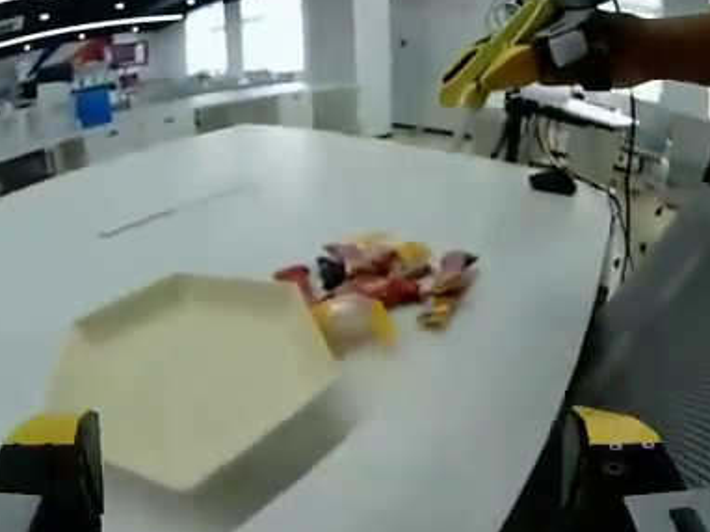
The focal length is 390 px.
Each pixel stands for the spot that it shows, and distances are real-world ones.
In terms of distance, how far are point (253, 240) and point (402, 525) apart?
375mm

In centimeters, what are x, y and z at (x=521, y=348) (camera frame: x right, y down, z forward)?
(13.7, 6.8, 29.7)

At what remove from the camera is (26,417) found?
0.663ft

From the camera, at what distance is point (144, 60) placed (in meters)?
4.196

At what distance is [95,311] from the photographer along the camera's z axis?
27.3 centimetres

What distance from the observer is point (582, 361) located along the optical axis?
0.293m

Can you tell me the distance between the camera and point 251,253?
0.442m

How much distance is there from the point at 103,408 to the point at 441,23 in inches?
201.60

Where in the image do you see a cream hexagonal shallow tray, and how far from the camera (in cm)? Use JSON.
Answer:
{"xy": [192, 376], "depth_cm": 26.0}

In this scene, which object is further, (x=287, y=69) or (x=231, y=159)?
(x=287, y=69)

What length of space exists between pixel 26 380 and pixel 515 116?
3.806ft

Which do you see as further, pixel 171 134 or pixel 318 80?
pixel 318 80

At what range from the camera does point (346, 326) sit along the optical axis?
0.970 feet

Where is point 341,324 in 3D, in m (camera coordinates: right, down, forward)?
(-0.010, 0.044, 0.294)

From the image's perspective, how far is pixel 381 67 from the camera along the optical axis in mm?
4178

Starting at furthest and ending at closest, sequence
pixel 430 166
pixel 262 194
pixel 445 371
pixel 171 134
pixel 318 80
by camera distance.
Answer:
1. pixel 318 80
2. pixel 171 134
3. pixel 430 166
4. pixel 262 194
5. pixel 445 371

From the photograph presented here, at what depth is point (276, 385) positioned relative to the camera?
0.847 ft

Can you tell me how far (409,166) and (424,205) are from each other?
22.7cm
